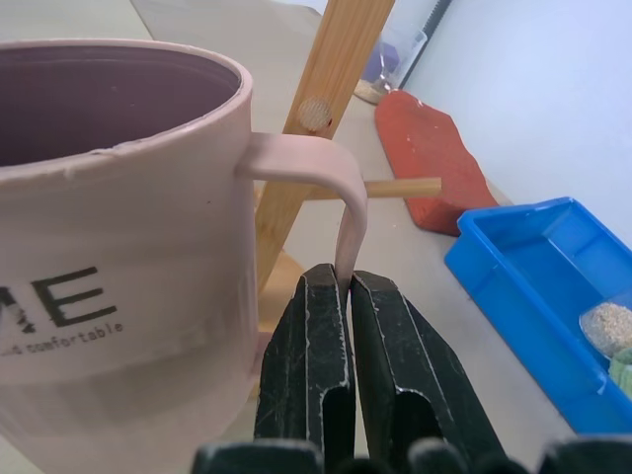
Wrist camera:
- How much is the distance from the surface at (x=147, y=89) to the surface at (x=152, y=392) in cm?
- The distance of the surface at (x=147, y=89) from the surface at (x=152, y=392) is about 7.8 cm.
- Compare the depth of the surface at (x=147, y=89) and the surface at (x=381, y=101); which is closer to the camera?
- Of the surface at (x=147, y=89) and the surface at (x=381, y=101), the lower depth value goes to the surface at (x=147, y=89).
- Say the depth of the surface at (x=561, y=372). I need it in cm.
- The distance from the camera to the surface at (x=561, y=372) is 30.8 cm.
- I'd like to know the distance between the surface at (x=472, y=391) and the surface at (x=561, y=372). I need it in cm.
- Going straight from the surface at (x=472, y=391) to the surface at (x=561, y=372) covers 31.4 cm.
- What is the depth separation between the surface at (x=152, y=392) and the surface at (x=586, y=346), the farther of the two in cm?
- The distance from the camera to the surface at (x=586, y=346) exceeds that to the surface at (x=152, y=392) by 29.7 cm.
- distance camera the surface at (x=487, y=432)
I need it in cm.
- In this image, the depth of the surface at (x=487, y=432) is roughly 5.6 cm.
